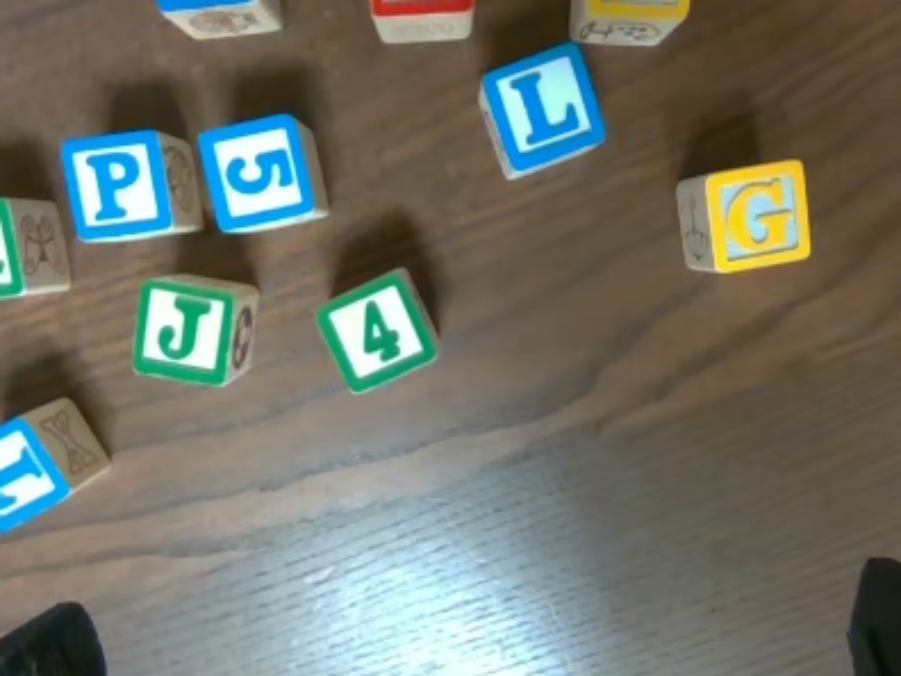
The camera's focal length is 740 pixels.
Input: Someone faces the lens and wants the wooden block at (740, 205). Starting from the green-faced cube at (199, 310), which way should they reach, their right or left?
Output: Left.
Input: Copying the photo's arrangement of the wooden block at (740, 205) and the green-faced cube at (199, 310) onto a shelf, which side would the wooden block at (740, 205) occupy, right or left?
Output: Right.
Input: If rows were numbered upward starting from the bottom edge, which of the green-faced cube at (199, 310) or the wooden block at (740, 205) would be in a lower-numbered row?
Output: The green-faced cube.
